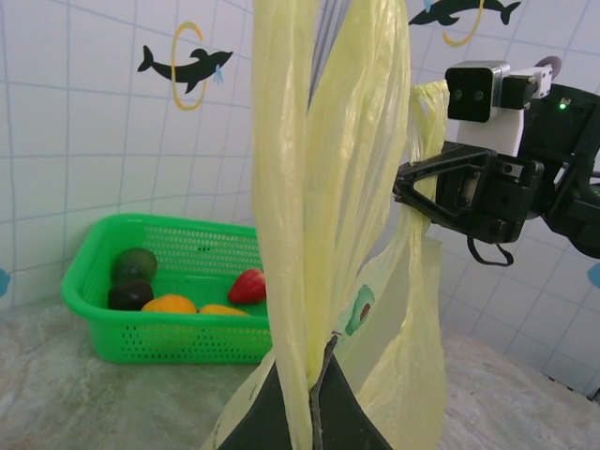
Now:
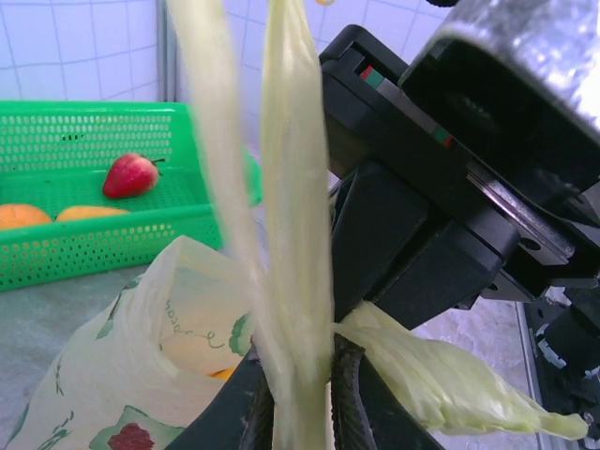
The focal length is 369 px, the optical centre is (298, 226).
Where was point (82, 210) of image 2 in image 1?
[219, 308]
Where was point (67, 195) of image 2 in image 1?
[201, 294]
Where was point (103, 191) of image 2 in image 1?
[228, 296]
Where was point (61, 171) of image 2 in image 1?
[198, 274]
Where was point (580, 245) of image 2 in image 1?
out of view
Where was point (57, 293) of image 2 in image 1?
[187, 375]
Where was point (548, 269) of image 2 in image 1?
out of view
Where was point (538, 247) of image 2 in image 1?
out of view
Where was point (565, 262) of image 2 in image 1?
out of view
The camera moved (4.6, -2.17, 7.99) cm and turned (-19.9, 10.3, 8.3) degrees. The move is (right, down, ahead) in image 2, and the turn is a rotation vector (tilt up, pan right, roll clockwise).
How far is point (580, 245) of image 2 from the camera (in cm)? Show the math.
Match in image 1: out of view, so can't triangulate
Depth ~ 10.5 cm
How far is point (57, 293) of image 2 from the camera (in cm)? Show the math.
Match in image 1: (187, 375)
Lens distortion: small
With the camera's turn undone = (187, 375) rotated by (19.9, -10.3, -8.3) degrees = (136, 263)
Parallax in x = 136 - 57 = 79 px
Pixels from centre = 136 - 298 = -162 px
Depth = (focal length * move right - pixels from centre * move ahead) / parallax = (369 * 4.6 - (-162) * 7.99) / 79 = (1697.4 - (-1294.38)) / 79 = 2991.78 / 79 = 37.9 cm
